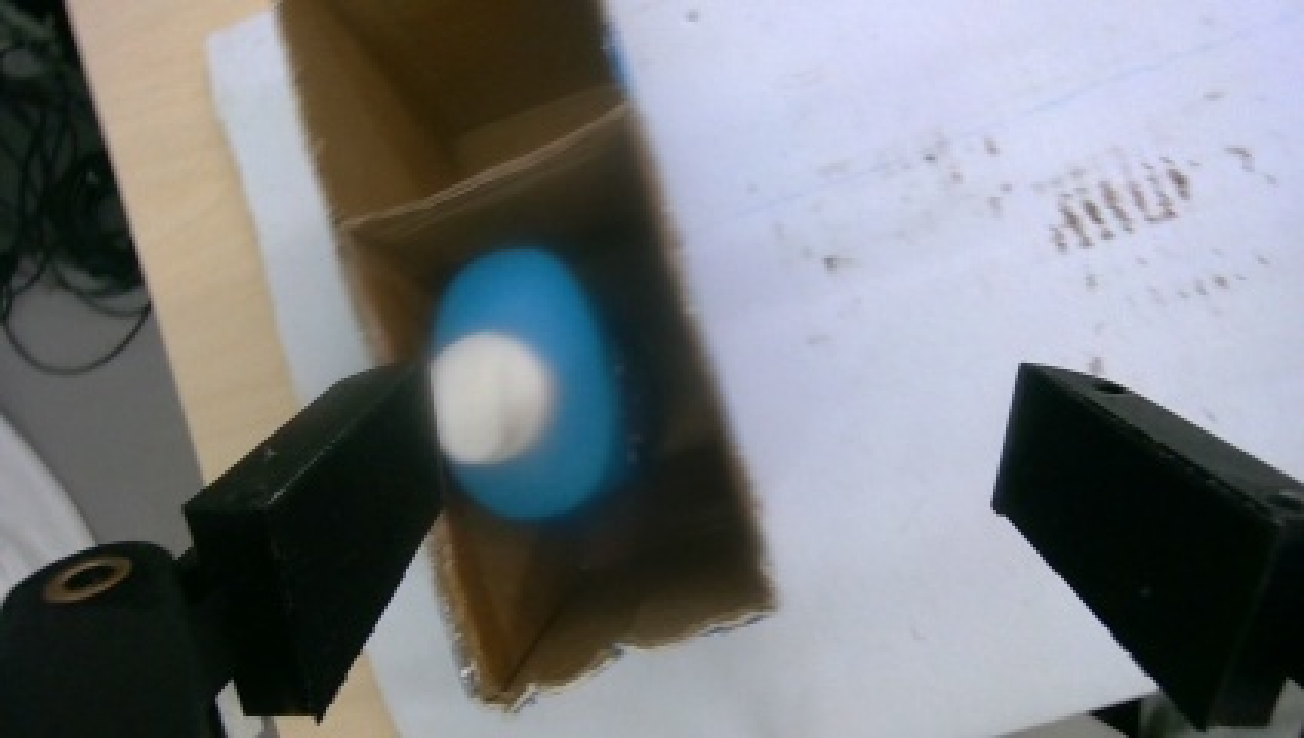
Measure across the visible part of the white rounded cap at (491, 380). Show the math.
Physical size ≈ 3.3 cm
Endpoints: (484, 332), (504, 460)
Apparent size = √((504 - 484)² + (460 - 332)²) = 130 px
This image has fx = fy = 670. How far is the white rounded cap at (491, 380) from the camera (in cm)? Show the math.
Depth = focal length × physical size / apparent size = 670 × 3.3 / 130 = 17.0 cm
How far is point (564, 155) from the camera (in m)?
0.20
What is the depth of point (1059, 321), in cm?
34.0
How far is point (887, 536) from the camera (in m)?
0.34
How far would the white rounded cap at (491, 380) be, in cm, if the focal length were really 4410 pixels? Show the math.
Depth = focal length × physical size / apparent size = 4410 × 3.3 / 130 = 111.9 cm
